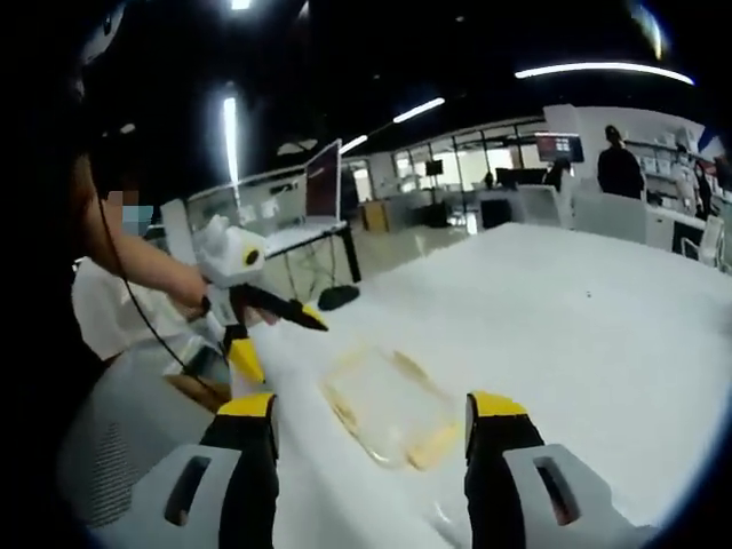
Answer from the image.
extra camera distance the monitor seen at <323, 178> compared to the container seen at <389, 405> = 0.459 m
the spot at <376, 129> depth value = 4.139 m
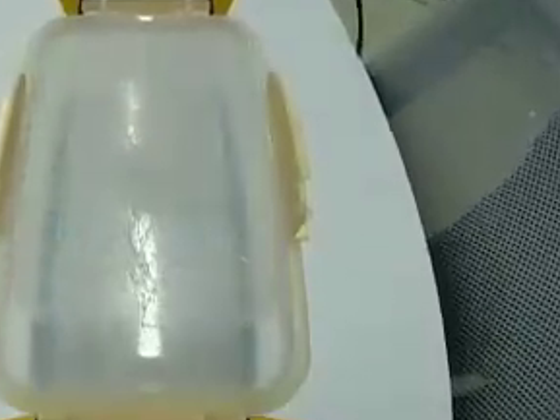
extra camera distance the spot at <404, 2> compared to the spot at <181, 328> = 1.905 m
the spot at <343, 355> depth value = 0.215 m
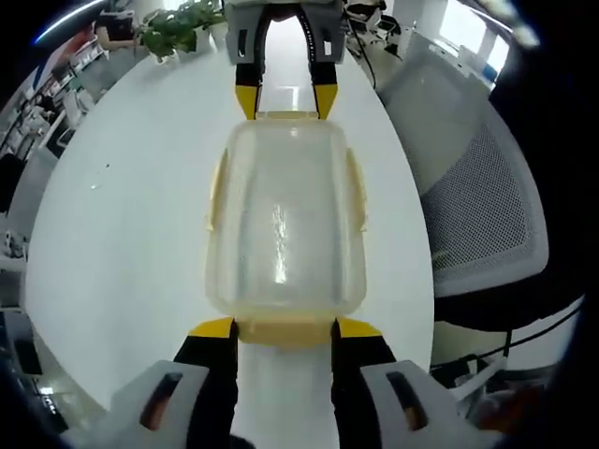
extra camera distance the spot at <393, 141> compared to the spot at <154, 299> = 0.087 m
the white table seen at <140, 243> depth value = 0.224 m
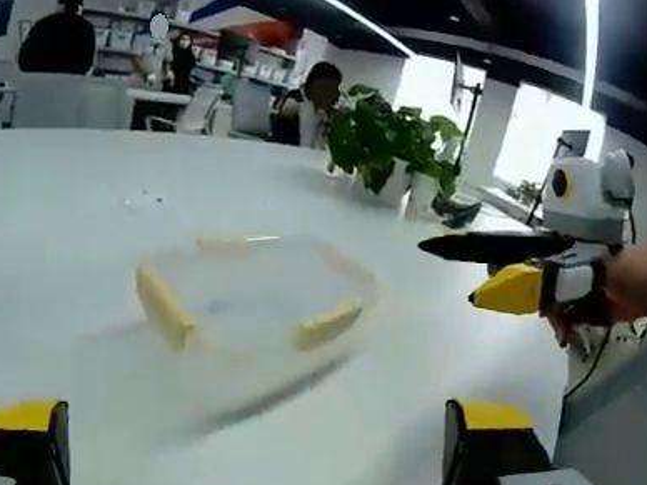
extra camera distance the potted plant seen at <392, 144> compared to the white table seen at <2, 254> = 0.570 m
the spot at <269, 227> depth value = 0.522 m
